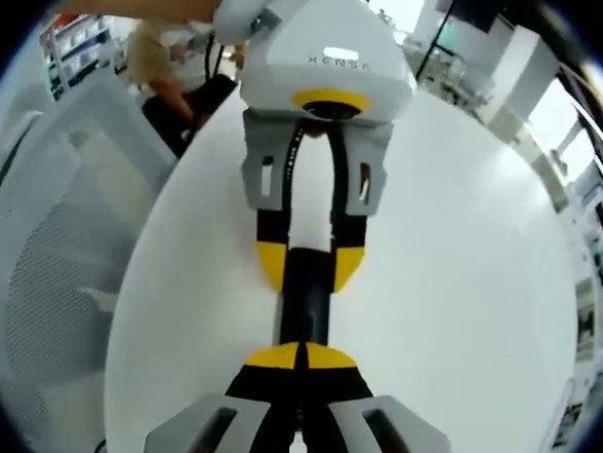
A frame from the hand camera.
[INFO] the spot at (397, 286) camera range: 7.5 in
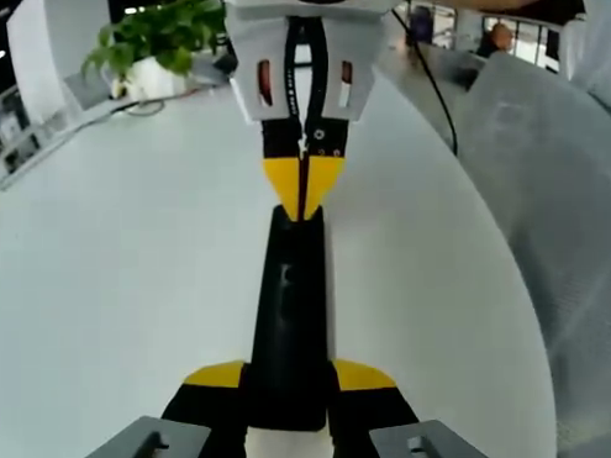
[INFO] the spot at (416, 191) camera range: 8.9 in
